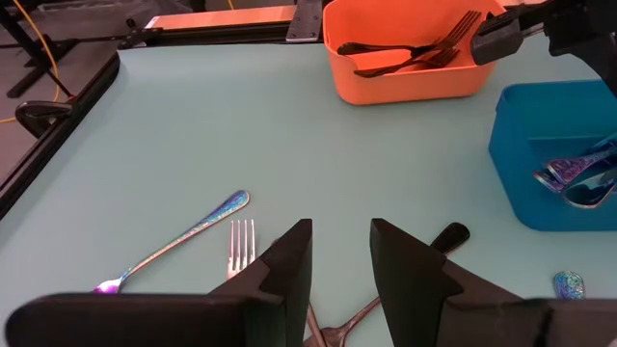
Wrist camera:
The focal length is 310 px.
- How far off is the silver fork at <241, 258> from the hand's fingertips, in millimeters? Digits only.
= 191
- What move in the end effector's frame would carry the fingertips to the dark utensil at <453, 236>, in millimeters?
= 112 right; 85 down; 138 forward
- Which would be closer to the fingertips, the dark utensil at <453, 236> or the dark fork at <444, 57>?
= dark utensil
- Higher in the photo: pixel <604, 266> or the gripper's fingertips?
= the gripper's fingertips
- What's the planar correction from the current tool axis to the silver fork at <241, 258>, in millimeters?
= 73 left; 109 down
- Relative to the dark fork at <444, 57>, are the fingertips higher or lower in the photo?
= lower
